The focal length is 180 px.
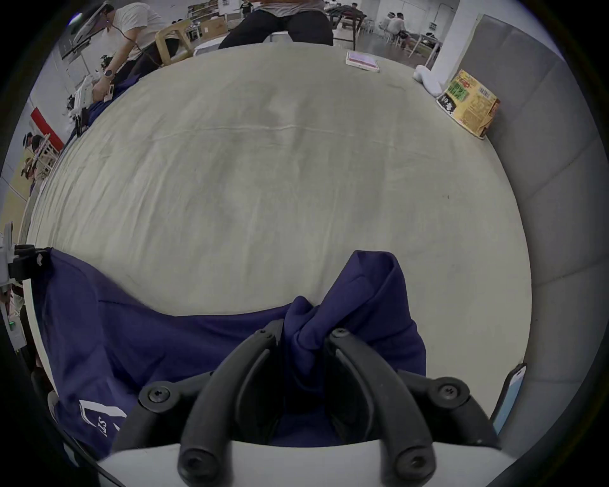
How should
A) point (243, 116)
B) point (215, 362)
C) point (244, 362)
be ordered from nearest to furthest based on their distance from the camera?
1. point (244, 362)
2. point (215, 362)
3. point (243, 116)

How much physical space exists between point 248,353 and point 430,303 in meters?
0.130

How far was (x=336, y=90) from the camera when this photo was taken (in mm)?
192

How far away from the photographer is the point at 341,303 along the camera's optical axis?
9.7 centimetres

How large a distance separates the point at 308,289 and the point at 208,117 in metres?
0.223

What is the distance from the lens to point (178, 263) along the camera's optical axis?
4.44 inches

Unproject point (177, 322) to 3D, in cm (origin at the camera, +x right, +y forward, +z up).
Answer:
(-9.2, 10.2, -5.6)

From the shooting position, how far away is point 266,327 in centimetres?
9.5

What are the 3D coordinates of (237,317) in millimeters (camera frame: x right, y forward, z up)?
(-42, 103, -46)

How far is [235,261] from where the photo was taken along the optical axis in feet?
0.380

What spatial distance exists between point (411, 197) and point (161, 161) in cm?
25.4

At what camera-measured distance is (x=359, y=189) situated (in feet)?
0.453

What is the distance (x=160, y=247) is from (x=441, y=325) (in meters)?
0.233

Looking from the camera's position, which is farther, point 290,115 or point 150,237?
point 290,115

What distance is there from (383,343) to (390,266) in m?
0.050

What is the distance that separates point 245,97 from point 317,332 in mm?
271

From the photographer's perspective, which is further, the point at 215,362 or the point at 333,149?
the point at 333,149

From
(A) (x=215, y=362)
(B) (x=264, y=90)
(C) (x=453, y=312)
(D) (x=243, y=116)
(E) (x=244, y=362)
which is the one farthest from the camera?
(B) (x=264, y=90)

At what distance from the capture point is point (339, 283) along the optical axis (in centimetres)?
10.6

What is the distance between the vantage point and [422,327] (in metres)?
0.107

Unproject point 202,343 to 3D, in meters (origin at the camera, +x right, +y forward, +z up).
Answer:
(-0.067, 0.095, -0.065)

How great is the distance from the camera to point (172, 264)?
0.368 feet
